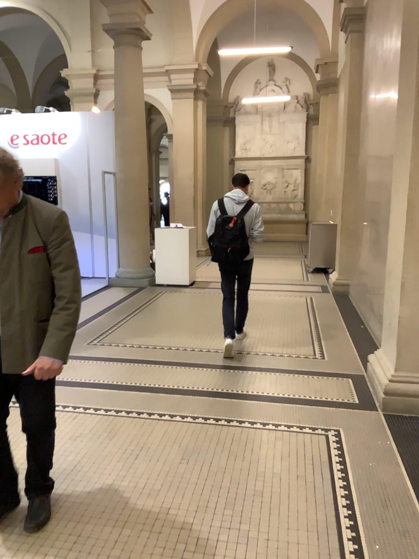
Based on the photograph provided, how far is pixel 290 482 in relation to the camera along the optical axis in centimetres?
251

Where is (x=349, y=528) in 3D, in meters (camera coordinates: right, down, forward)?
(0.64, 1.16, 2.16)

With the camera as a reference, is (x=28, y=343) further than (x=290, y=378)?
No

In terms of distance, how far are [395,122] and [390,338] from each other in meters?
1.63

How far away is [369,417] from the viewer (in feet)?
10.7

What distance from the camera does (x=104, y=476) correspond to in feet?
8.38

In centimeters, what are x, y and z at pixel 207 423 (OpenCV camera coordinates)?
(-2, 99, 316)

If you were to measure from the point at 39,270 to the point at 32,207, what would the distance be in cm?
28

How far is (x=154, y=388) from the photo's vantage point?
3744mm

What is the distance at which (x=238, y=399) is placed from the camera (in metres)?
3.55

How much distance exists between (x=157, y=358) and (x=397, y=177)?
2.61m

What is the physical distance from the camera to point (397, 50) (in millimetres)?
3445

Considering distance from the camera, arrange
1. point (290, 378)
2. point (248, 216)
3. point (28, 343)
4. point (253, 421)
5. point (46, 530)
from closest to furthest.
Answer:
point (28, 343)
point (46, 530)
point (253, 421)
point (290, 378)
point (248, 216)

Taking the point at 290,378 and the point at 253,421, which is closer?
the point at 253,421

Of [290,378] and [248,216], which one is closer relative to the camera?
[290,378]

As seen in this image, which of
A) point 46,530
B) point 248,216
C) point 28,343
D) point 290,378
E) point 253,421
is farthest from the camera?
point 248,216

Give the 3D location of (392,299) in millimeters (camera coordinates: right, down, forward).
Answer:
(1369, 160, 3498)

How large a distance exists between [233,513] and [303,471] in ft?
1.77

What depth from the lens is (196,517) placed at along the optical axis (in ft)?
7.31

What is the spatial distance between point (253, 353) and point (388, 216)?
180cm

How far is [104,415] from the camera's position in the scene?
3281 millimetres

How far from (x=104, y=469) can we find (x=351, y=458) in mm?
1421

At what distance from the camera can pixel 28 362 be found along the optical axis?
195 cm
